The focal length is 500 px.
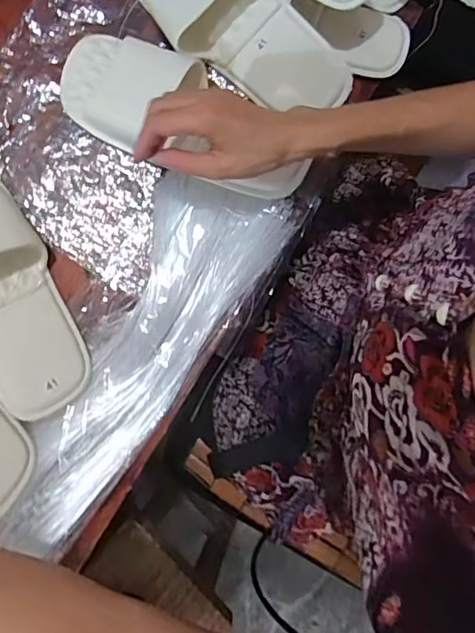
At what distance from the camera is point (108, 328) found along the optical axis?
1.567ft

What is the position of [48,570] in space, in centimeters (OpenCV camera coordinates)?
(-13.2, 15.9, 38.3)

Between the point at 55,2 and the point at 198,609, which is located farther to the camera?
the point at 198,609

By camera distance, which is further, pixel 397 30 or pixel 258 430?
pixel 258 430

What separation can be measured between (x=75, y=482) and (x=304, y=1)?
500 mm

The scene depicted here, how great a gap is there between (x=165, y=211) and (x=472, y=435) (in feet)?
1.060

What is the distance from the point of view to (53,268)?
1.556ft

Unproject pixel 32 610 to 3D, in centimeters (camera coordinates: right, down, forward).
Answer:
(-13.1, 16.9, 35.4)

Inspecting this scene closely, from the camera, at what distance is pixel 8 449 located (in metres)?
0.440

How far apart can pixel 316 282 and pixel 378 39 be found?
27.3 centimetres

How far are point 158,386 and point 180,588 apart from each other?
0.974ft

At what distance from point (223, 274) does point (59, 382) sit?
0.173 meters

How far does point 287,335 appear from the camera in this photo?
0.608 meters

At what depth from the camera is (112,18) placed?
478 millimetres

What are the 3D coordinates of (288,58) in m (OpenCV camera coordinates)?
(0.051, -0.262, 0.462)

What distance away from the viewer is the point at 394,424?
0.290 m

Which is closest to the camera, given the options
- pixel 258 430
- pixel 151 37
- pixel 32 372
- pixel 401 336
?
pixel 401 336

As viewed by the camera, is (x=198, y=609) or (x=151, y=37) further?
(x=198, y=609)

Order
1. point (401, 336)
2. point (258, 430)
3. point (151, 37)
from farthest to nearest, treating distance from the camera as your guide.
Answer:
point (258, 430) > point (151, 37) > point (401, 336)

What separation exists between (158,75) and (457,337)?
0.357 metres

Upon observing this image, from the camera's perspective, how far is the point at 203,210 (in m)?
0.468

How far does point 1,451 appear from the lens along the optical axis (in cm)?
43.6

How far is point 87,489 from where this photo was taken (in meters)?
0.464
